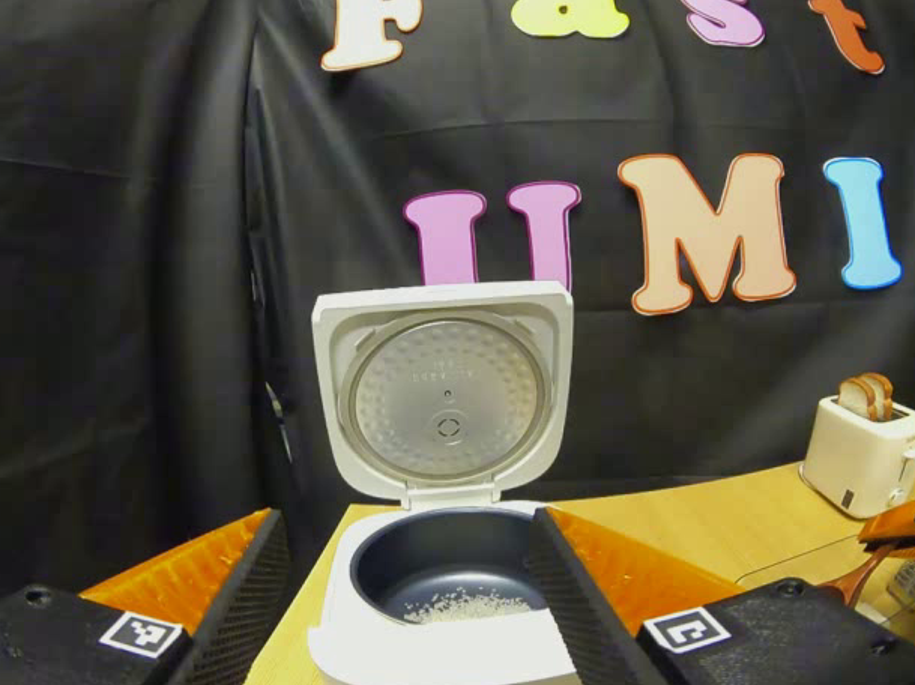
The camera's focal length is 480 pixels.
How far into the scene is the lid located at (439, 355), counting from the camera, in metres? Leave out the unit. 0.418
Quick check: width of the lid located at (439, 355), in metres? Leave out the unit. 0.225
